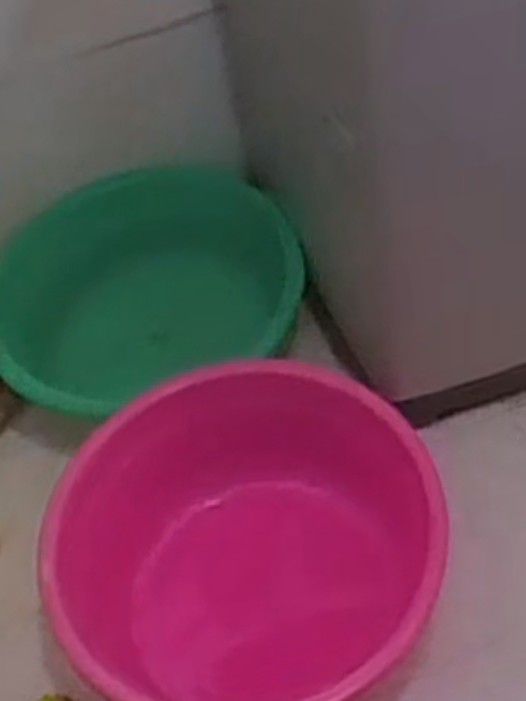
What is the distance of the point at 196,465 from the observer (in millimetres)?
1519

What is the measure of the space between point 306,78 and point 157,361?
0.543 m

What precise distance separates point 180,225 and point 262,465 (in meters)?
0.420

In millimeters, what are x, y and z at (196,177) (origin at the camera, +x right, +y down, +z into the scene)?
(-106, -278, 1766)

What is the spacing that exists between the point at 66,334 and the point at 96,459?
220mm

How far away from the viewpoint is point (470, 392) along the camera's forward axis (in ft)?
5.288

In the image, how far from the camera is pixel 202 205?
1.738m

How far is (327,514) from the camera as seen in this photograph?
1.570 metres

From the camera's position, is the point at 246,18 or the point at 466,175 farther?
the point at 246,18

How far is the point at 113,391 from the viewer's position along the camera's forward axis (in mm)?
1661

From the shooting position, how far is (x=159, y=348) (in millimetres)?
1667

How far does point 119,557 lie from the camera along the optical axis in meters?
1.536

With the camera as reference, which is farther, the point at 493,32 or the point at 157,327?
the point at 157,327

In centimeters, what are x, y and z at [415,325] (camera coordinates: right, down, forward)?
(20.7, -3.4, 149.0)

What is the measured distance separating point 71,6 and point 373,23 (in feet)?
2.019

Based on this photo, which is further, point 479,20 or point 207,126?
point 207,126

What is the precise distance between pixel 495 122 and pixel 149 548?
739 millimetres

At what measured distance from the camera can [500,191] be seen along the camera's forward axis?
1.353 m

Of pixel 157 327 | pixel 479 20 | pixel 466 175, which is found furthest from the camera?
pixel 157 327

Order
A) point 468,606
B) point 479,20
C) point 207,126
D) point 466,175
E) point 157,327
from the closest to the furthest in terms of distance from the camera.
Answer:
point 479,20
point 466,175
point 468,606
point 157,327
point 207,126

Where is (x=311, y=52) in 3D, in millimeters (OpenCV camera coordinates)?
(80, -489, 1791)

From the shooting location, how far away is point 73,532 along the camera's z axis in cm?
150.5

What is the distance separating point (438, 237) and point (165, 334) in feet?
1.579
